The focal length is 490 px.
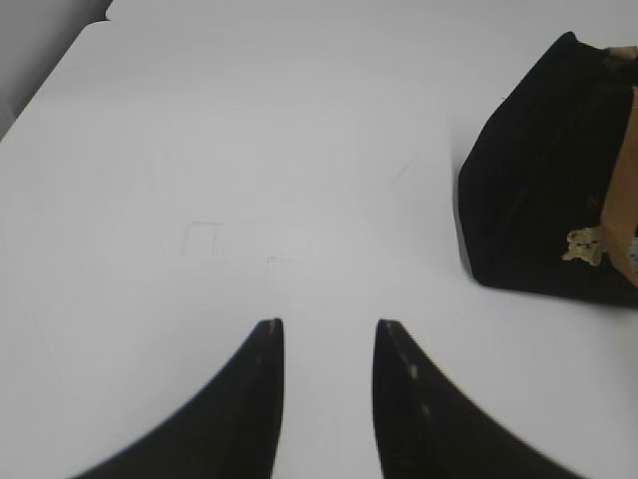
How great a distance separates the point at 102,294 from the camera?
39.7 cm

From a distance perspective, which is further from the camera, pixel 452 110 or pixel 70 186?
pixel 452 110

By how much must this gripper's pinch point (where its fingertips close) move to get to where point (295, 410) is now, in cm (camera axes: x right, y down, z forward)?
(-2.1, 10.0, 23.2)

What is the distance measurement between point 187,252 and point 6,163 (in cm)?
21.1

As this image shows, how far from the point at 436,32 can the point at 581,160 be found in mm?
445

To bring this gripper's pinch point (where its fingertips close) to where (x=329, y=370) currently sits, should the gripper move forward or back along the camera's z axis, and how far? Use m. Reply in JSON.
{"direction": "forward", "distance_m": 0.253}

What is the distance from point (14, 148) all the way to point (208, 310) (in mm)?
276

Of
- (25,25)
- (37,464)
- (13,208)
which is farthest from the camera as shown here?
(25,25)

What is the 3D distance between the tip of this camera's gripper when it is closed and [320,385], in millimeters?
260

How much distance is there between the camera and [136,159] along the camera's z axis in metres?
0.50

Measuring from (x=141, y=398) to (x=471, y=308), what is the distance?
27.0cm

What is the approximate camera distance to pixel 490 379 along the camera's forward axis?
380mm

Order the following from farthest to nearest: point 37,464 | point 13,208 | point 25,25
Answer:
point 25,25
point 13,208
point 37,464

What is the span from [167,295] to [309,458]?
169 mm

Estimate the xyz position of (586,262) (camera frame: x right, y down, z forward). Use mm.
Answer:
(209, 30, 390)

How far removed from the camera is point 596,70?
0.31m

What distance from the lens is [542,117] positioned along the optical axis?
1.130 feet

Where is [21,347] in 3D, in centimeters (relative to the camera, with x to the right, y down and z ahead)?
(-22.1, 9.0, 36.3)

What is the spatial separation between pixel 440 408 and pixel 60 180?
0.48 metres

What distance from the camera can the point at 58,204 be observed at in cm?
45.1

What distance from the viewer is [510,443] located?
0.07 metres

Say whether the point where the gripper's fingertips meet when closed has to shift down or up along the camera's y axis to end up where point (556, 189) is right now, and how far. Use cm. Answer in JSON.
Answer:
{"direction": "up", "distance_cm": 5.8}

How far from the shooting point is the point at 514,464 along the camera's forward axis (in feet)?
0.21

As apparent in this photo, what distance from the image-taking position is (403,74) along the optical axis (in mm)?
634

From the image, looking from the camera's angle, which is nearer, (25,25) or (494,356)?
(494,356)

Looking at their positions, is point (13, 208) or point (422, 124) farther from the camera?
point (422, 124)

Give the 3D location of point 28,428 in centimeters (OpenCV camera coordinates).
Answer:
(-19.5, 13.5, 32.8)
